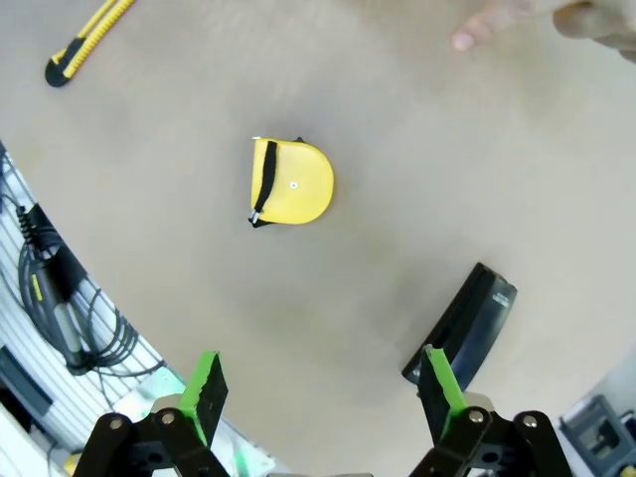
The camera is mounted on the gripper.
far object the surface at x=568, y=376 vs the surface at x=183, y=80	The surface at x=568, y=376.
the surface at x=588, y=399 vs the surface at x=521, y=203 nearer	The surface at x=521, y=203.
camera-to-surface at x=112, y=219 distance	278 mm.
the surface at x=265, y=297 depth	290 mm.
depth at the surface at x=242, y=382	310 mm.
